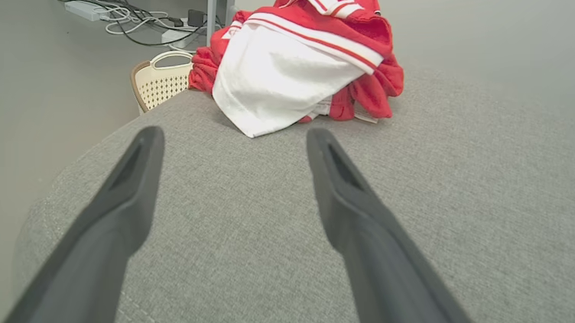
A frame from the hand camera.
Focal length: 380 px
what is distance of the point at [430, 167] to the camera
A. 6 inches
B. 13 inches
B
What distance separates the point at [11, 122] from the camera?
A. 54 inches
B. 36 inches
B
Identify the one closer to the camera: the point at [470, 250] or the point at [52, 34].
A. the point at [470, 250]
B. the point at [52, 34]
A
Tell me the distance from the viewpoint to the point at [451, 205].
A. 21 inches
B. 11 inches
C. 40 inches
B
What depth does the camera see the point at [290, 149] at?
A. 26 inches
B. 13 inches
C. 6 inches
B
